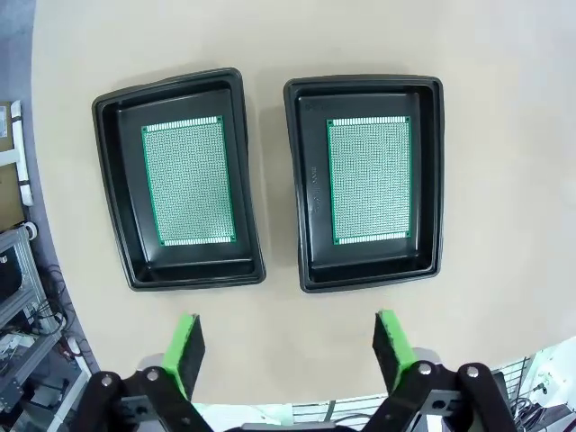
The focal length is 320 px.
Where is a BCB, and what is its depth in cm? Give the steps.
Pixel: (187, 183)
Edge pixels: (181, 120), (195, 244)
Span in the image = sqrt((195 - 181)^2 + (244 - 120)^2) = 125 px
Real span: about 12.0 cm
Depth = focal length * real span / span in the image = 320 * 12.0 / 125 = 30.7 cm
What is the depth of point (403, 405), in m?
0.080
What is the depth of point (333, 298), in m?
0.337
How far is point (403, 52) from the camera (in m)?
0.262
